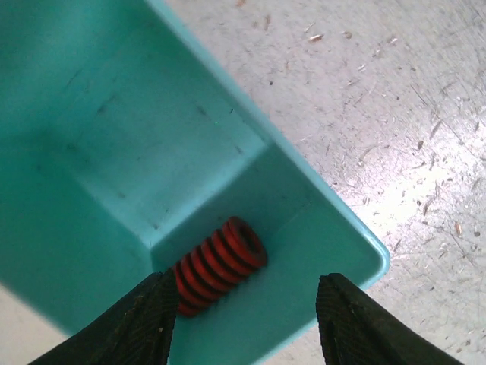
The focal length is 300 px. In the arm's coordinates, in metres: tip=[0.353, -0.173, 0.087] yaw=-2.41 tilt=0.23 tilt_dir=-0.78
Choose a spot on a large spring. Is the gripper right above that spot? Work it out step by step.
Large spring: pixel (233, 252)
Going straight down, the gripper lands at: (252, 218)
Gap right in the picture ≈ -0.009 m
Gap up in the picture ≈ -0.009 m
Picture right, in the arm's axes = (cos(yaw), sin(yaw)) = (cos(-2.41), sin(-2.41)) = (-0.744, -0.668)
Picture up, in the arm's axes = (-sin(yaw), cos(yaw)) = (0.668, -0.744)
Move = gap right · picture right + gap up · picture up = -0.009 · (-0.744, -0.668) + (-0.009) · (0.668, -0.744) = (0.001, 0.013) m
New position = tip + move = (0.353, -0.173) + (0.001, 0.013) = (0.354, -0.160) m
Distance to move = √(0.001² + 0.013²) = 0.013 m
Lined up (within 0.02 m)? 0.013 < 0.02, so yes
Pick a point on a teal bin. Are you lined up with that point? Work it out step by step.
Teal bin: pixel (134, 146)
Going straight down, the gripper lands at: (252, 218)
Gap right in the picture ≈ -0.064 m
Gap up in the picture ≈ 0.041 m
Picture right, in the arm's axes = (cos(yaw), sin(yaw)) = (cos(-2.41), sin(-2.41)) = (-0.744, -0.668)
Picture up, in the arm's axes = (-sin(yaw), cos(yaw)) = (0.668, -0.744)
Move = gap right · picture right + gap up · picture up = -0.064 · (-0.744, -0.668) + 0.041 · (0.668, -0.744) = (0.075, 0.012) m
New position = tip + move = (0.353, -0.173) + (0.075, 0.012) = (0.428, -0.161) m
Distance to move = √(0.075² + 0.012²) = 0.076 m
Lined up (within 0.02 m)? 0.076 ≥ 0.02, so no
